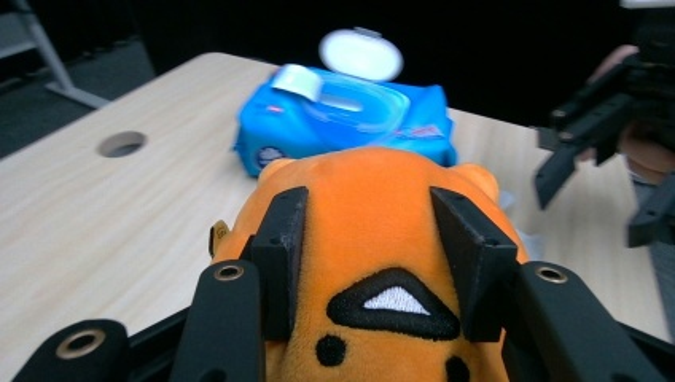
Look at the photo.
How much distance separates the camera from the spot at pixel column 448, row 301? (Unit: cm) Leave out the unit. 7.8
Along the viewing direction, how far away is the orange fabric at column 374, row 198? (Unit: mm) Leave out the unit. 91
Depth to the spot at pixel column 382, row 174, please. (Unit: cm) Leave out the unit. 9.6
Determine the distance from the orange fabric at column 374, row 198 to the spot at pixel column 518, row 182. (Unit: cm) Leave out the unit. 31.4
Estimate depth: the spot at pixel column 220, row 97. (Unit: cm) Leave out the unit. 45.6
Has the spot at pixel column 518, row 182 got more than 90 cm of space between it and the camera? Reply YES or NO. NO
